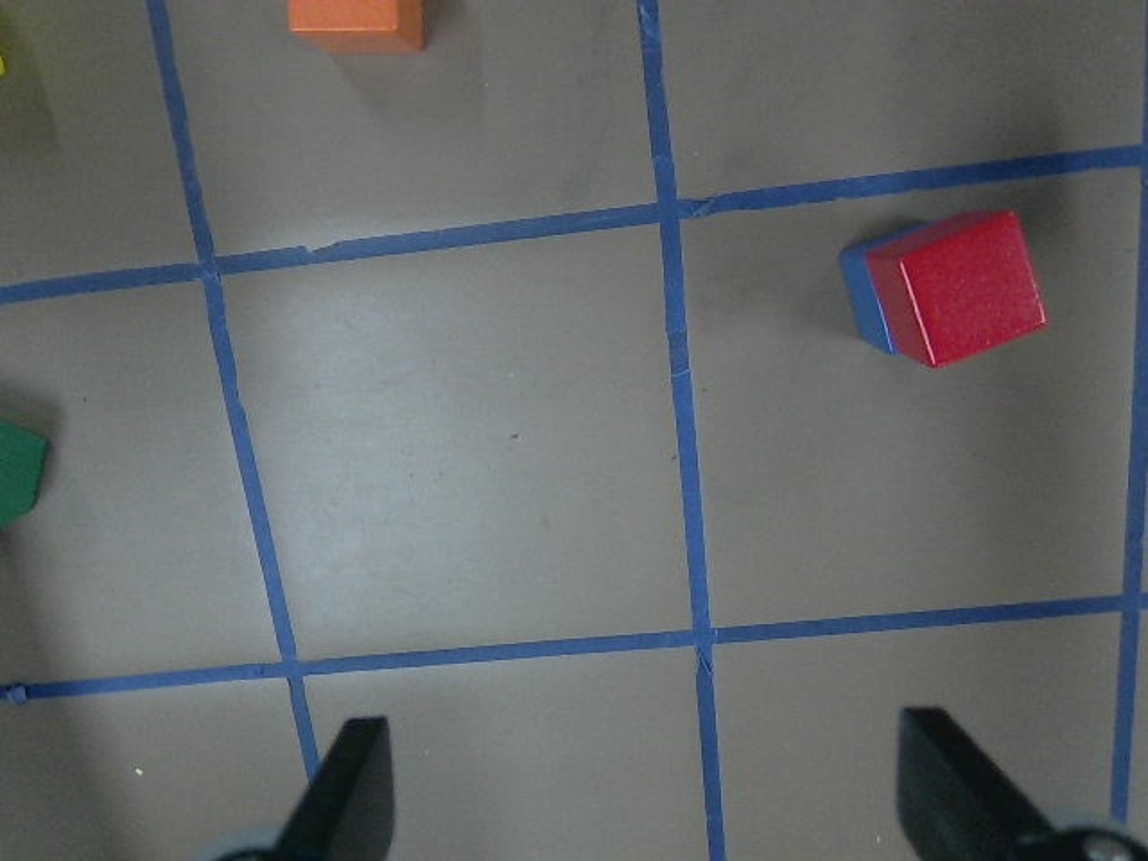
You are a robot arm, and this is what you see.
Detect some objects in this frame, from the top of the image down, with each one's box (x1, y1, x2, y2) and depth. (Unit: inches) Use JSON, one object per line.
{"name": "red cube", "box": [865, 212, 1046, 368], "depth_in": 13.2}
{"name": "green cube", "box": [0, 422, 47, 526], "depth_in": 18.2}

